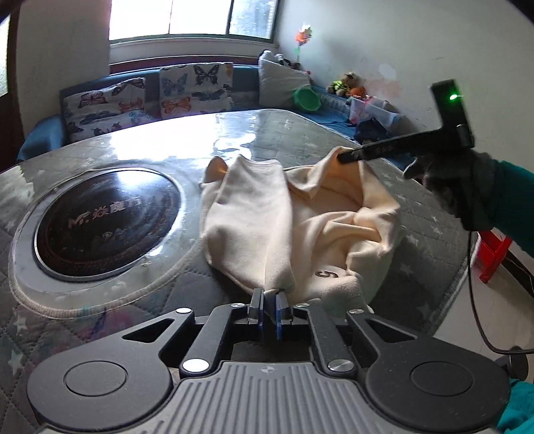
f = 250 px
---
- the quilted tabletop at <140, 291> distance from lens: 20.7 cm
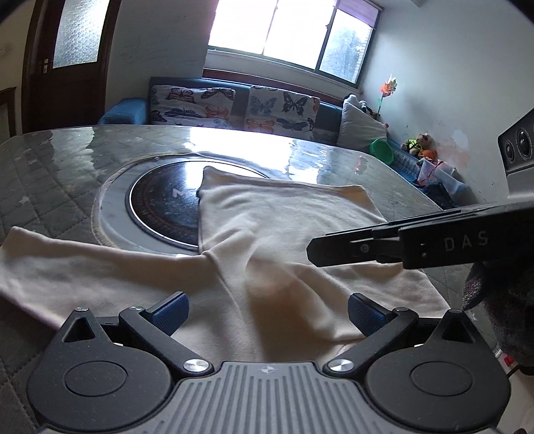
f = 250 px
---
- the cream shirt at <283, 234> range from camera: 28.6 cm
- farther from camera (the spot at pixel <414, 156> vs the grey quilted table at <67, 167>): the spot at pixel <414, 156>
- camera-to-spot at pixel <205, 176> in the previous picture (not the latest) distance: 34.7 cm
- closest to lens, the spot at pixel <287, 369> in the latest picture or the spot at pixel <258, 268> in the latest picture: the spot at pixel <287, 369> in the latest picture
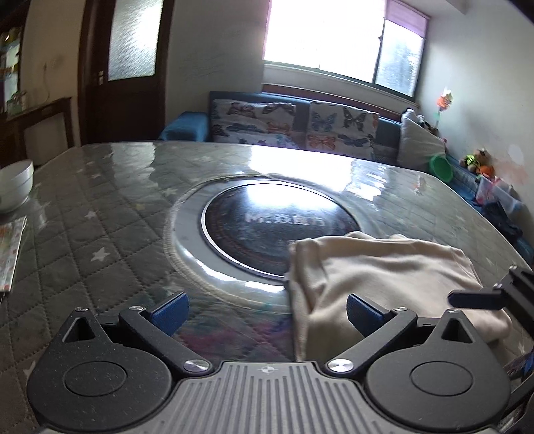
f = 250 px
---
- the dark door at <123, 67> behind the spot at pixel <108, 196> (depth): 125.2 cm
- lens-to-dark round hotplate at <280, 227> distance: 33.0 cm
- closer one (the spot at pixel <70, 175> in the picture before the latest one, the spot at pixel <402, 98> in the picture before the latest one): the spot at pixel <70, 175> in the picture before the latest one
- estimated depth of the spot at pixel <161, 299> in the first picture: 20.6 cm
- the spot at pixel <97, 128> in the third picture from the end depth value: 114.2 cm
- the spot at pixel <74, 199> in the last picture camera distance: 31.2 cm
